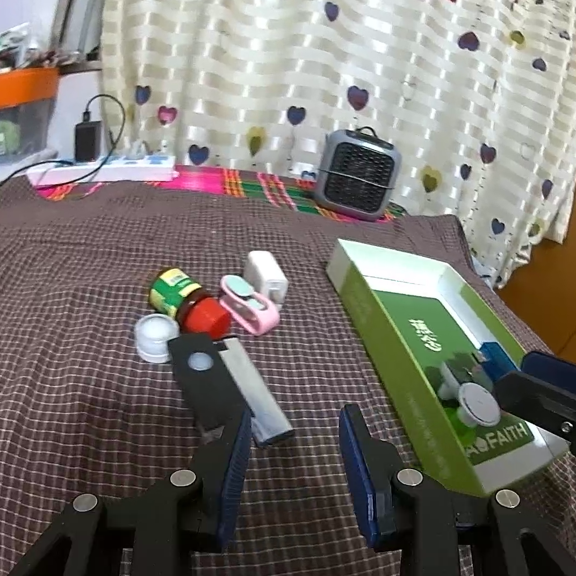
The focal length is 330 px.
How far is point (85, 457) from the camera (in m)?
0.129
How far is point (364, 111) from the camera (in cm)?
66.1
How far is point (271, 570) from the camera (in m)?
0.115
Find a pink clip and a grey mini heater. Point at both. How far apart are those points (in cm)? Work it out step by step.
Pink clip: pixel (258, 314), depth: about 21.7 cm
Grey mini heater: pixel (360, 166), depth: about 44.0 cm
Gap in the image plane: about 26.1 cm
Depth gap = 44.0 - 21.7 = 22.3 cm
Total distance = sqrt(gap in the image plane^2 + depth gap^2) = sqrt(26.1^2 + 22.3^2) = 34.3 cm
